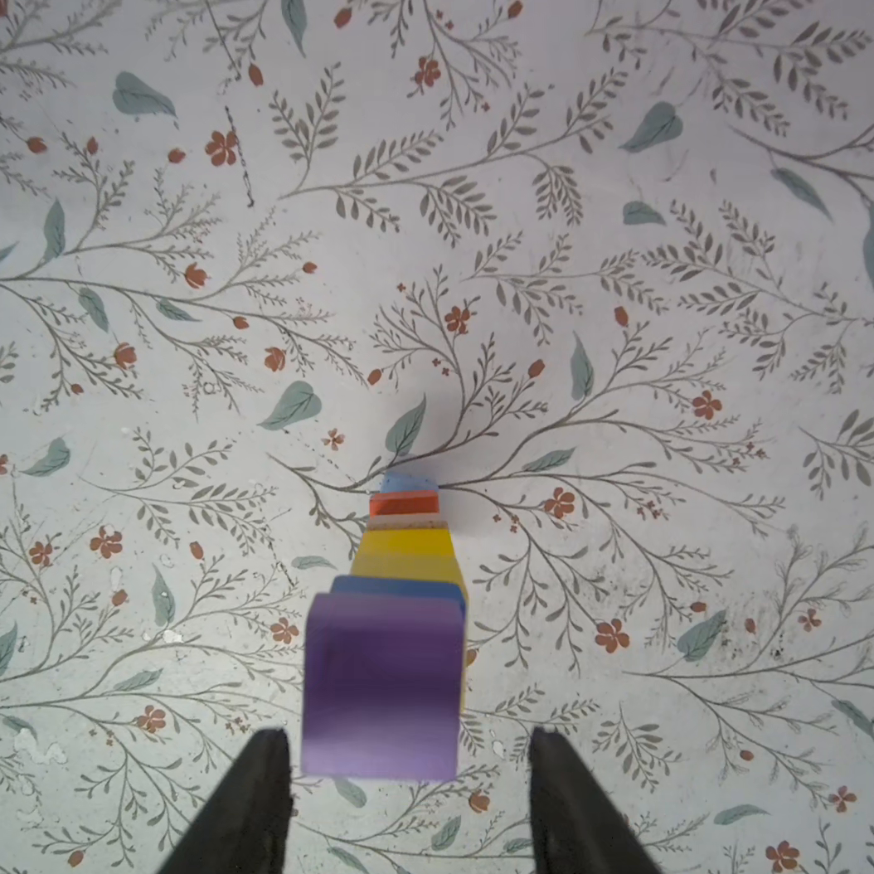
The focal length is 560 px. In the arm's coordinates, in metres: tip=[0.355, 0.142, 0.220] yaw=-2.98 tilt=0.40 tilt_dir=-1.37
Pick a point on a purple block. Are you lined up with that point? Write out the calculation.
Purple block: at (382, 687)
Where the gripper would land: (403, 726)
Gap right in the picture ≈ -0.005 m
Gap up in the picture ≈ 0.008 m
Picture right, in the arm's axes = (cos(yaw), sin(yaw)) = (cos(-2.98), sin(-2.98)) = (-0.987, -0.161)
Picture up, in the arm's axes = (-sin(yaw), cos(yaw)) = (0.161, -0.987)
Move = gap right × picture right + gap up × picture up = -0.005 × (-0.987, -0.161) + 0.008 × (0.161, -0.987) = (0.006, -0.007) m
Goal = tip + move = (0.355, 0.142) + (0.006, -0.007) = (0.361, 0.135) m
Distance to move = √(0.006² + (-0.007)²) = 0.009 m
Lined up (within 0.02 m)? 0.009 < 0.02, so yes
